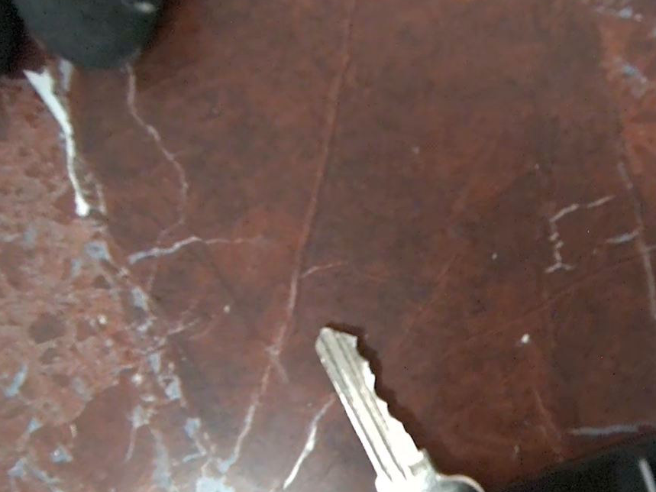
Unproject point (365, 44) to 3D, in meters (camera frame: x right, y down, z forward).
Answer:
(0.008, -0.034, 0.098)

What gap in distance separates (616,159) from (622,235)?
0.01 m

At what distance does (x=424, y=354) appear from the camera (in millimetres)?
96

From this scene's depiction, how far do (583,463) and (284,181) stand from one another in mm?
75

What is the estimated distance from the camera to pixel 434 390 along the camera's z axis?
9.6 centimetres

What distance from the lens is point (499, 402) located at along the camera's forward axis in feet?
0.30

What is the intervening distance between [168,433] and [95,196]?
0.148ft

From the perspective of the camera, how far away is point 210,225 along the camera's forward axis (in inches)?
4.24

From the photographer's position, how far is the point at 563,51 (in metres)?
0.09

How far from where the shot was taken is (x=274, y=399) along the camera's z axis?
10.5 cm

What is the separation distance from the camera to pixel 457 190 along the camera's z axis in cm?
9.4

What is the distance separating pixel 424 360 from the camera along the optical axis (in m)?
0.10

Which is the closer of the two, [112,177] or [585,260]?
[585,260]

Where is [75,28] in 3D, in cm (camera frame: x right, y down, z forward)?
(-3.8, -3.2, 9.9)

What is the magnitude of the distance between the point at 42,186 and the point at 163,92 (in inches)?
1.17

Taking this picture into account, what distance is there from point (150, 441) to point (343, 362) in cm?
4.2

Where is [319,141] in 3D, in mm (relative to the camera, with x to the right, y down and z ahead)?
(0, -18, 101)

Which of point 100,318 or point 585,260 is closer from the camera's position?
point 585,260

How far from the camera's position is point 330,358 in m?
0.10

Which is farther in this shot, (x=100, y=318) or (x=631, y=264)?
(x=100, y=318)
